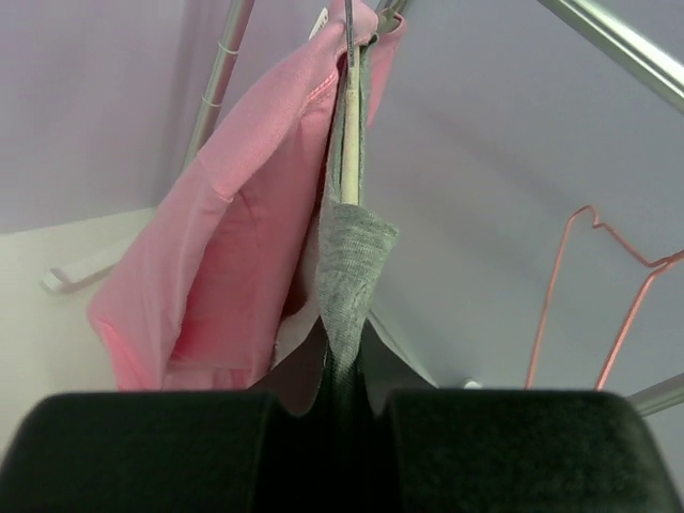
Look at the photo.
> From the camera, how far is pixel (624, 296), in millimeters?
520mm
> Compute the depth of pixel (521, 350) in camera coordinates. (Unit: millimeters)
638mm
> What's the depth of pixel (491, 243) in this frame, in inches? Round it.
25in
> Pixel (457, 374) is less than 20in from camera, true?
No
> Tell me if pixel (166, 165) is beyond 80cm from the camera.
No
